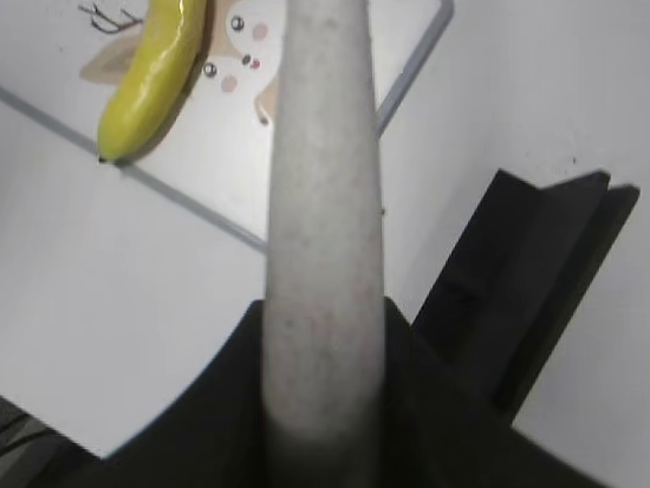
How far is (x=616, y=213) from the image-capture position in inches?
10.08

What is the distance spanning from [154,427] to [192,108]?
36.1cm

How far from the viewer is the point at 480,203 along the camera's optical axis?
1.278ft

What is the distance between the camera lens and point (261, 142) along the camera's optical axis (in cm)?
40.3

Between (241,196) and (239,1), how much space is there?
5.41 inches

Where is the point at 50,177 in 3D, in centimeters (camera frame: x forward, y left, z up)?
(42.7, 20.1, 4.9)

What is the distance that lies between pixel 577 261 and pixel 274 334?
20.9cm

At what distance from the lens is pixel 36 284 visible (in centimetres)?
43.0

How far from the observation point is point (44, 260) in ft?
1.406

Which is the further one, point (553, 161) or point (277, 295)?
point (553, 161)

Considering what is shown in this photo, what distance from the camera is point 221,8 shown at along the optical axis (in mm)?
405

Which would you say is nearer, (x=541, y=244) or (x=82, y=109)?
(x=541, y=244)

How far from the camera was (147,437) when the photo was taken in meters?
0.073

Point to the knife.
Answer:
[322,196]

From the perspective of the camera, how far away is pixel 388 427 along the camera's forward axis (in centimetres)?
8.6

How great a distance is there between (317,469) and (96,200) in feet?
1.252

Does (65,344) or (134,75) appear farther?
(65,344)

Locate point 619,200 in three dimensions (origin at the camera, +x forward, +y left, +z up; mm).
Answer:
(259, -131, 20)
